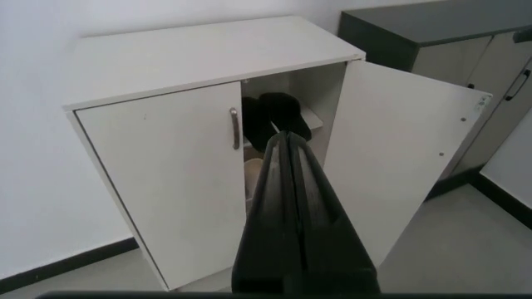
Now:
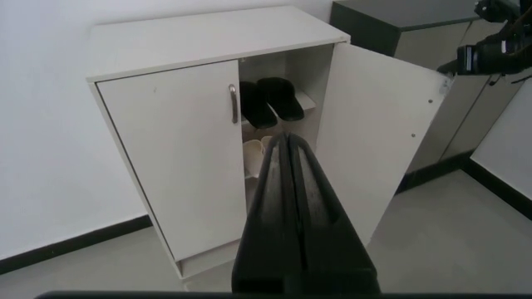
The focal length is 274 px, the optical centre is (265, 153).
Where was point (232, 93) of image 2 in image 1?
[233, 116]
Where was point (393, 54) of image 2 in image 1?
[411, 69]
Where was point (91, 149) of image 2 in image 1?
[79, 168]
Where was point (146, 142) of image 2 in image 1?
[136, 172]
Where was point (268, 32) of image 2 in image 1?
[274, 48]
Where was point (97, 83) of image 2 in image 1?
[76, 111]
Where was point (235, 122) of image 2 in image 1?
[237, 148]
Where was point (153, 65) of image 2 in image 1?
[142, 89]
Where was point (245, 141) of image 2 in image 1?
[246, 160]
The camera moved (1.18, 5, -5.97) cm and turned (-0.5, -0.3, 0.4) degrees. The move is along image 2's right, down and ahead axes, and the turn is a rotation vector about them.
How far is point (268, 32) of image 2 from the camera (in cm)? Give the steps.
In image 1: (274, 48)
Lens distortion: small
With the camera's turn undone = (274, 48) rotated by (0.5, 0.3, -0.4) degrees = (275, 45)
Disparity in y = 45 - 32 = 13 px
Pixels from centre = 45 - 153 = -108 px
Depth = (focal length * move down - pixels from centre * move ahead) / disparity = (274 * 5 - (-108) * (-5.97)) / 13 = (1370 - 644.76) / 13 = 725.24 / 13 = 55.8 cm
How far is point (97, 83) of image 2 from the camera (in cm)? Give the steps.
In image 1: (76, 111)
Lens distortion: small
With the camera's turn undone = (76, 111) rotated by (0.5, 0.3, -0.4) degrees = (78, 110)
Disparity in y = 110 - 83 = 27 px
Pixels from centre = 110 - 153 = -43 px
Depth = (focal length * move down - pixels from centre * move ahead) / disparity = (274 * 5 - (-43) * (-5.97)) / 27 = (1370 - 256.71) / 27 = 1113.29 / 27 = 41.2 cm
